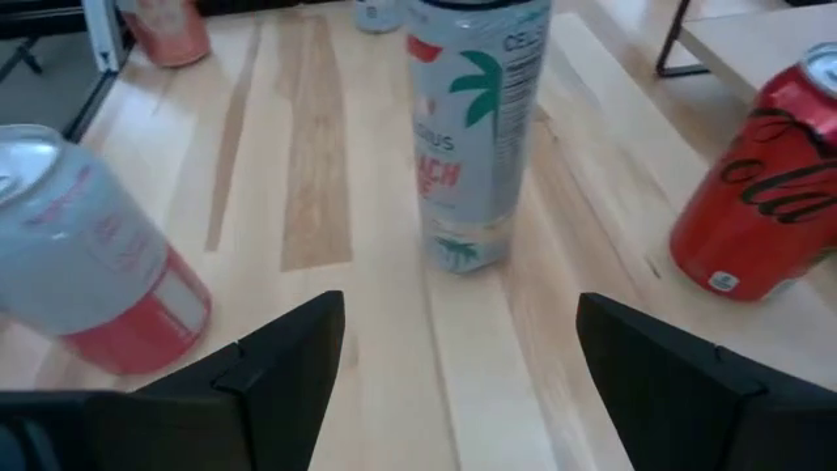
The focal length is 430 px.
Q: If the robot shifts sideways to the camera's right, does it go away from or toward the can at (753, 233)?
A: toward
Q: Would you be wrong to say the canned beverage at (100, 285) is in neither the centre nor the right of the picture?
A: no
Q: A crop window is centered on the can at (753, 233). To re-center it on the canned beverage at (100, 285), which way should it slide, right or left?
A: left
